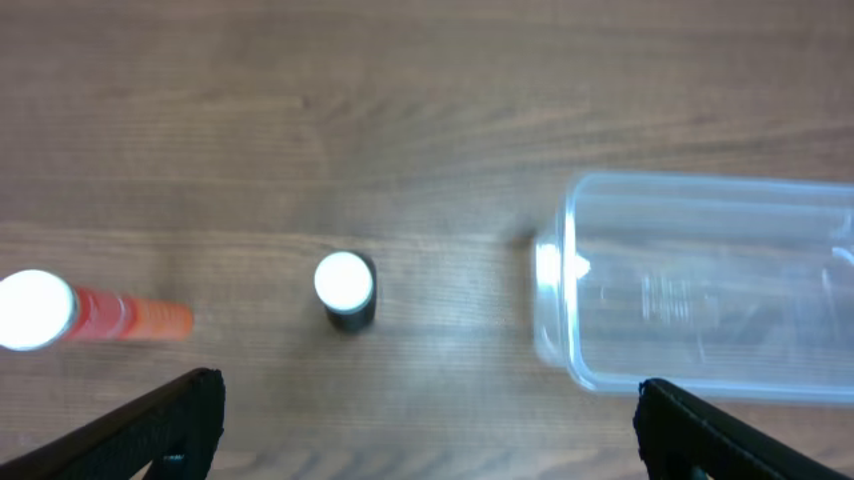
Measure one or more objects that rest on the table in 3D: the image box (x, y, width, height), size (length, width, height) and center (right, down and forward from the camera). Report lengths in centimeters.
black bottle with white cap: [314, 251, 64, 82]; [3.9, 3.2, 11.1]; [-4.5, 3.9, 28.2] cm

